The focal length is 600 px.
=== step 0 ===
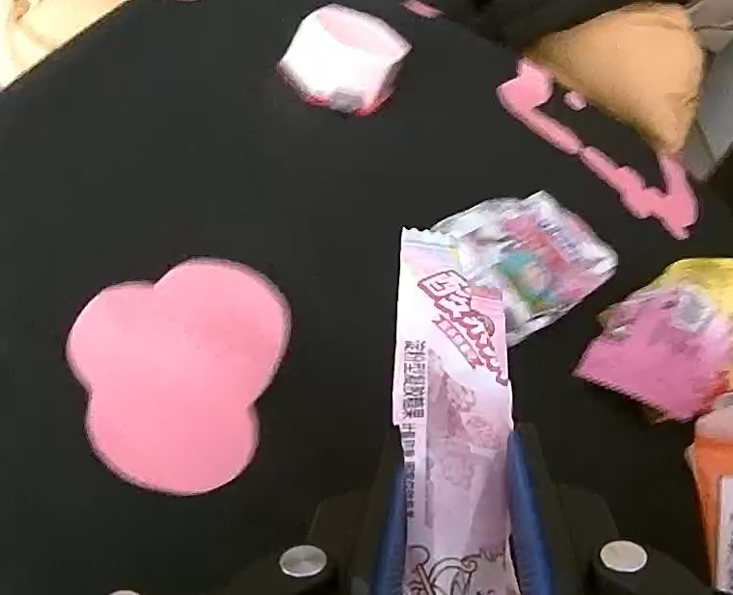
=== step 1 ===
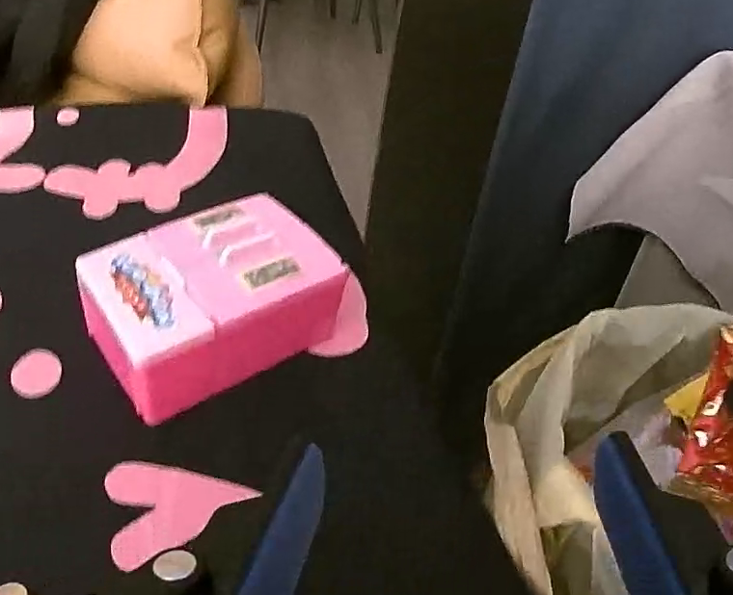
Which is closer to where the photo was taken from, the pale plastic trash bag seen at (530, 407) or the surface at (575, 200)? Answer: the pale plastic trash bag seen at (530, 407)
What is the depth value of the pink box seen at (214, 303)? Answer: 239 millimetres
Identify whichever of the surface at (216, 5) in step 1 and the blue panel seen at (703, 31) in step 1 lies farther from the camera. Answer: the surface at (216, 5) in step 1
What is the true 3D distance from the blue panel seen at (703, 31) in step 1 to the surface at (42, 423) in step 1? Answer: 519 millimetres
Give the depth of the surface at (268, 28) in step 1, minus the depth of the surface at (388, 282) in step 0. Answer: 2071 millimetres
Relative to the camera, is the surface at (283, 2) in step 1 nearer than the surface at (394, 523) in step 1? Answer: no
